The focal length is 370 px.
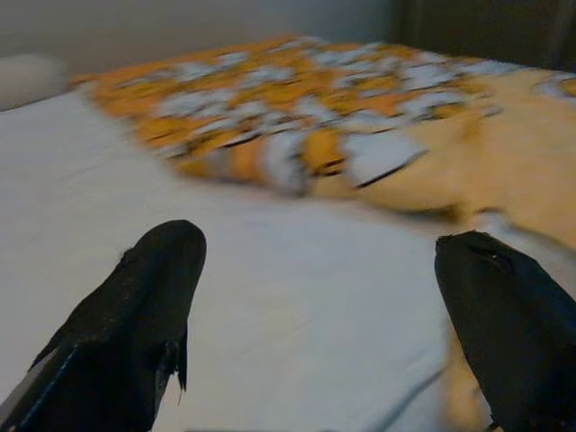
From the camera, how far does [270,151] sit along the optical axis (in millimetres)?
508

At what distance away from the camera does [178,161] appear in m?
0.58

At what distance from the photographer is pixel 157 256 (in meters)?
0.08

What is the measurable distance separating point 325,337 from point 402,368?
68mm

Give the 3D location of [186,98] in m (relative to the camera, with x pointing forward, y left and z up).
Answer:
(0.858, 0.242, 0.278)

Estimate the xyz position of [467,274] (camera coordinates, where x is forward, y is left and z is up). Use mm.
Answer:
(86, -41, -13)

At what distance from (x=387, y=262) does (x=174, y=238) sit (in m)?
0.33

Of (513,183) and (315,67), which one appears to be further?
(315,67)

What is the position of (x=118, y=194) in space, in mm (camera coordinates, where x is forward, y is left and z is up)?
(543, 253, 34)

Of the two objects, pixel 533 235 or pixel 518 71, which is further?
pixel 518 71

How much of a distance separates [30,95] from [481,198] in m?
1.08

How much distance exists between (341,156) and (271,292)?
0.663 feet

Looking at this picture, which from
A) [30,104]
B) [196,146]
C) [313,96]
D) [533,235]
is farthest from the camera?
[30,104]

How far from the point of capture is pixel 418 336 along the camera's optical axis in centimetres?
32.1

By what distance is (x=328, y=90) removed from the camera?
840 mm

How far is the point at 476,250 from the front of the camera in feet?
0.28

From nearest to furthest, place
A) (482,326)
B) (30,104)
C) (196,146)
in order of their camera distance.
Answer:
(482,326) → (196,146) → (30,104)

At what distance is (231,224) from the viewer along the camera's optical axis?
46.3cm

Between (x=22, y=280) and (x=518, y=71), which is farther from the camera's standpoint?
(x=518, y=71)

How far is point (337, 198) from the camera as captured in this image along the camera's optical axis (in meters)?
0.48

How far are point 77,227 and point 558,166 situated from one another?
22.60 inches

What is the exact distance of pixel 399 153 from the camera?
0.47 metres

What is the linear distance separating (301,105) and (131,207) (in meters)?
0.41
